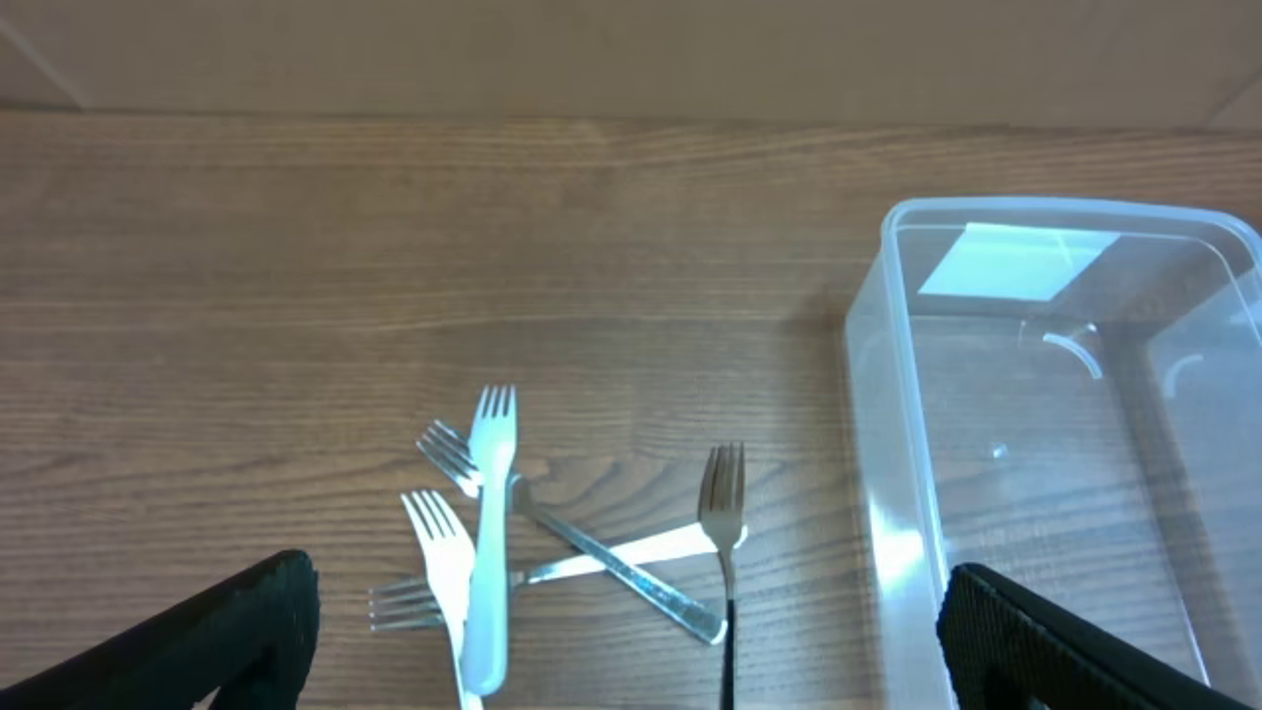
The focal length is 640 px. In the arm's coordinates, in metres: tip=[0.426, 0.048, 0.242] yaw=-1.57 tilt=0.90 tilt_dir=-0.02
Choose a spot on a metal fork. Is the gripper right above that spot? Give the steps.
Metal fork: pixel (720, 505)
Where the gripper would land: (616, 640)
Error right in the picture ≈ 0.055 m
Error up in the picture ≈ 0.069 m
Picture right, in the arm's axes = (cos(yaw), sin(yaw)) = (cos(-1.57), sin(-1.57)) = (0.001, -1.000)
Picture up, in the arm's axes = (-sin(yaw), cos(yaw)) = (1.000, 0.001)
Move = error right · picture right + error up · picture up = 0.055 · (0.001, -1.000) + 0.069 · (1.000, 0.001) = (0.069, -0.055) m
Target = tip + move = (0.426, 0.048) + (0.069, -0.055) = (0.495, -0.007) m
Length of the move = √(0.069² + (-0.055)²) = 0.088 m
Lined up (within 0.02 m)? 0.088 ≥ 0.02, so no
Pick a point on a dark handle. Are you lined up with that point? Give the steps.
Dark handle: pixel (730, 643)
Where the gripper would land: (616, 640)
Error right in the picture ≈ 0.057 m
Error up in the picture ≈ -0.001 m
Picture right, in the arm's axes = (cos(yaw), sin(yaw)) = (cos(-1.57), sin(-1.57)) = (0.001, -1.000)
Picture up, in the arm's axes = (-sin(yaw), cos(yaw)) = (1.000, 0.001)
Move = error right · picture right + error up · picture up = 0.057 · (0.001, -1.000) + (-0.001) · (1.000, 0.001) = (-0.001, -0.057) m
Target = tip + move = (0.426, 0.048) + (-0.001, -0.057) = (0.425, -0.009) m
Length of the move = √((-0.001)² + (-0.057)²) = 0.057 m
Lined up (within 0.02 m)? 0.057 ≥ 0.02, so no
